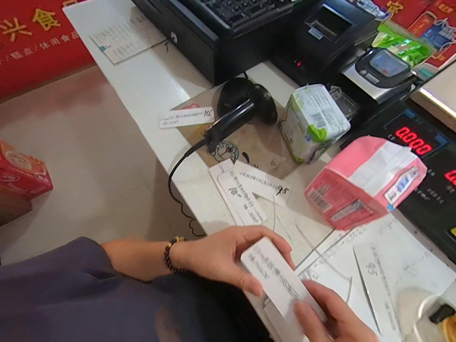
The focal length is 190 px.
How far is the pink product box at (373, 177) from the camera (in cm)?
28.9
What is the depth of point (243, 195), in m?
0.330
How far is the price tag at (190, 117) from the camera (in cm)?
39.8
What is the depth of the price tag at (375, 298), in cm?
28.2
